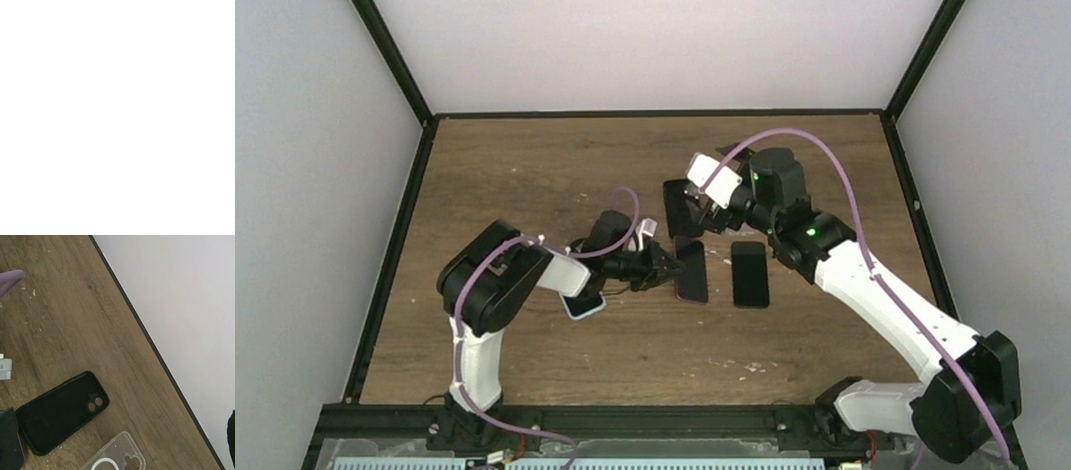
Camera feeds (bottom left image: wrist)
> Width of the empty black case at (62,411) please.
77 millimetres
> What's the distance to the empty black case at (62,411) from the camera position?
343 millimetres
> how long is the thing, the empty black case at (62,411)
153 millimetres
